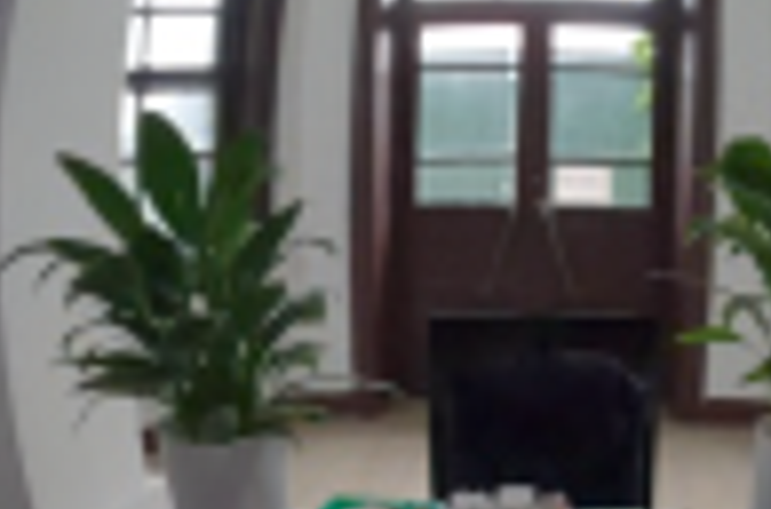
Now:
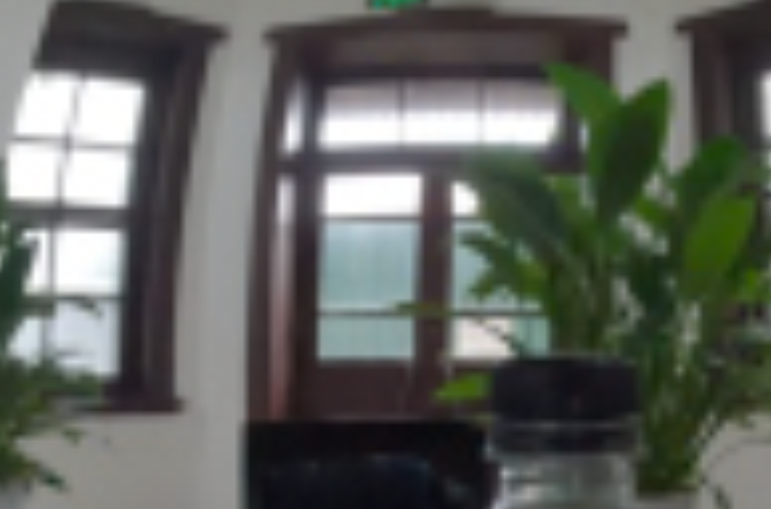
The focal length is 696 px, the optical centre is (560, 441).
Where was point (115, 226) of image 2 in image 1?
[204, 87]
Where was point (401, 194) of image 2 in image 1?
[499, 45]
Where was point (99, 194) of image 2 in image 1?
[185, 57]
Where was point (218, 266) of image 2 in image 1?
[317, 119]
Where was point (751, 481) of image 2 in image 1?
out of view
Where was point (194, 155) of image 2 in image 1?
[286, 12]
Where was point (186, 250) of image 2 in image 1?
[283, 105]
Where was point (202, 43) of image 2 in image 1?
out of view
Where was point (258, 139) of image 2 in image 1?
out of view
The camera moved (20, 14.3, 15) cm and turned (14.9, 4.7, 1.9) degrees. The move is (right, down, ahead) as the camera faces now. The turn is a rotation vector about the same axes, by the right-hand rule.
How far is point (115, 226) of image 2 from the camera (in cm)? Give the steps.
Match in image 1: (204, 87)
Lens distortion: too large to triangulate
Depth by eye ≈ 293.4 cm
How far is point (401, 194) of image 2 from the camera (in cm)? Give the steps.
Match in image 1: (499, 45)
Lens distortion: too large to triangulate
Depth by eye ≈ 361.4 cm
